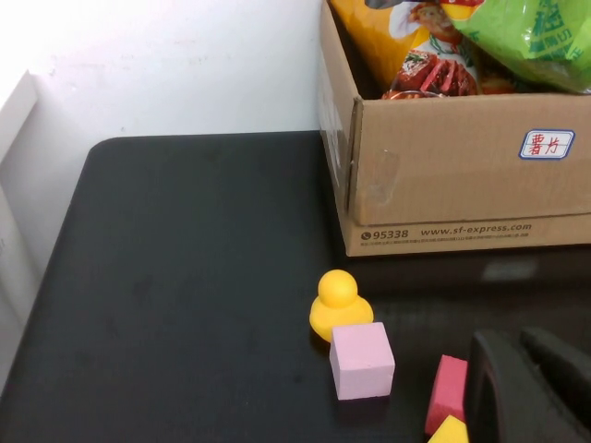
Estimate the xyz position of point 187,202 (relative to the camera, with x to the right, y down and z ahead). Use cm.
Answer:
(-10.1, -2.6, 54.0)

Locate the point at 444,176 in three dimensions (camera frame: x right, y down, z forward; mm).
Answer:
(115, -39, 420)

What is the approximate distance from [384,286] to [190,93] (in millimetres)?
309

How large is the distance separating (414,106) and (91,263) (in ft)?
0.97

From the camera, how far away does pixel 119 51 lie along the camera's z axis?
1.869 ft

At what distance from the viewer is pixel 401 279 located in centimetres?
46.2

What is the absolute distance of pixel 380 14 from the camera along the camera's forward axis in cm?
46.1

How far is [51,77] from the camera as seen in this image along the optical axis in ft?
1.91

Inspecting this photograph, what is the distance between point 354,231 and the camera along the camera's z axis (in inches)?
17.92

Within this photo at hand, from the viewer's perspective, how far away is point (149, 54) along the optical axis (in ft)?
1.89

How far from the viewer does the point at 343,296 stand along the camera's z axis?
404mm

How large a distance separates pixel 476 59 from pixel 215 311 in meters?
0.28

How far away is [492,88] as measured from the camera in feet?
1.40

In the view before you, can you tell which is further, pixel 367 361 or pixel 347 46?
pixel 347 46

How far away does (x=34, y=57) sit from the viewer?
56.6 centimetres

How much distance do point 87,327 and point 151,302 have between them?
5.0cm

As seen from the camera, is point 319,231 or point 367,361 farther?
point 319,231

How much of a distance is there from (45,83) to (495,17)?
1.477 feet

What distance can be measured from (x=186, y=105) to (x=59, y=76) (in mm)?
130

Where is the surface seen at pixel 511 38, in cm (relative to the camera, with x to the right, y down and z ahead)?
(13.5, -11.7, 34.5)

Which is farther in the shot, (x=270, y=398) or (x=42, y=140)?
(x=42, y=140)
